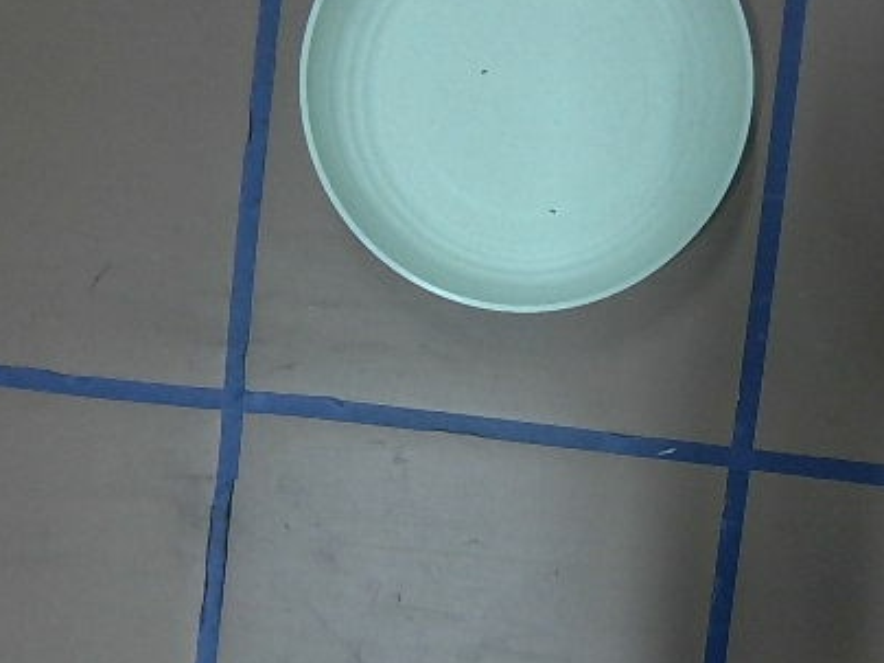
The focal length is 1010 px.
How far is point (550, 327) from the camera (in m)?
0.47
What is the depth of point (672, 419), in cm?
47.4
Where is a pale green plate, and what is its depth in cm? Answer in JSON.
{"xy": [526, 55], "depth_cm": 46.6}
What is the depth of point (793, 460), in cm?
47.3
